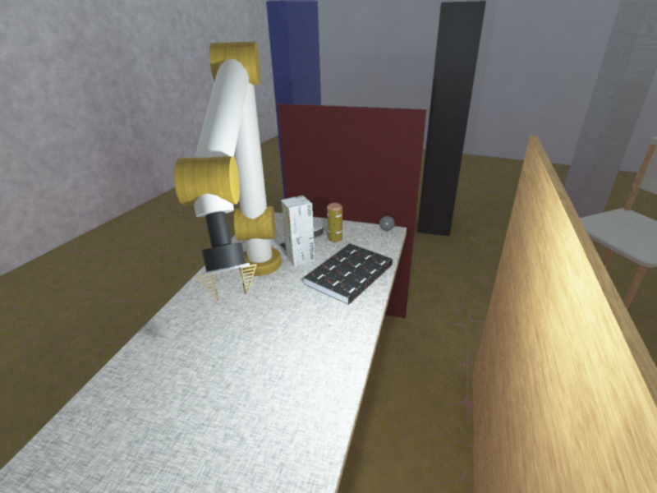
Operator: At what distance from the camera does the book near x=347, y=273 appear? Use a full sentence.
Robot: The distance between the lens and the book near x=347, y=273 is 1.21 m.
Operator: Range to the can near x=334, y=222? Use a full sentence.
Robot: The depth at the can near x=334, y=222 is 1.38 m.
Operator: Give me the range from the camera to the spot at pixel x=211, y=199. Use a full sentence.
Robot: The photo places the spot at pixel x=211, y=199 at a depth of 0.82 m.
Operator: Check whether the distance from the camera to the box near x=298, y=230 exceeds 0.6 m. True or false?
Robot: True.
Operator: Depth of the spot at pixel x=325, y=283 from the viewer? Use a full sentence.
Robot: Relative to the camera, the spot at pixel x=325, y=283 sits at a depth of 1.17 m.
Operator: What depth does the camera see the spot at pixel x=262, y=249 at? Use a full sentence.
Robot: In camera coordinates, the spot at pixel x=262, y=249 has a depth of 1.24 m.
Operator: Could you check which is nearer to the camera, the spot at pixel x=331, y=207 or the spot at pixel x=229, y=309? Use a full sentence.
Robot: When the spot at pixel x=331, y=207 and the spot at pixel x=229, y=309 are compared by distance to the camera, the closer is the spot at pixel x=229, y=309.
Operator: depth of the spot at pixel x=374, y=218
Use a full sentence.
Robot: From the look of it, the spot at pixel x=374, y=218 is 1.87 m from the camera.
